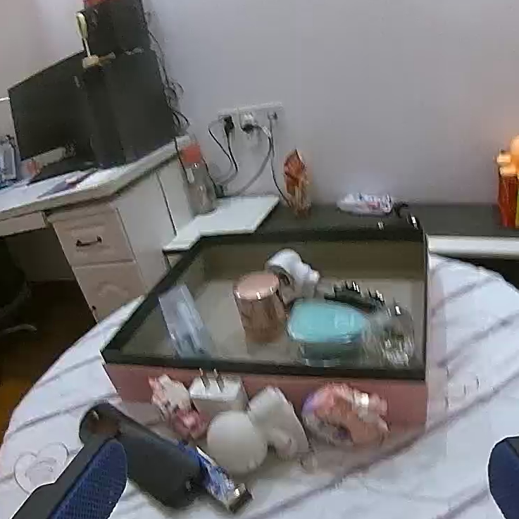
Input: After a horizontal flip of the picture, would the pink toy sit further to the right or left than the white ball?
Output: Left
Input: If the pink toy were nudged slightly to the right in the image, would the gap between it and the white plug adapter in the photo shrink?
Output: No
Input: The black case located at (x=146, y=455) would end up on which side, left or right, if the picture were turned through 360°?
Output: Left
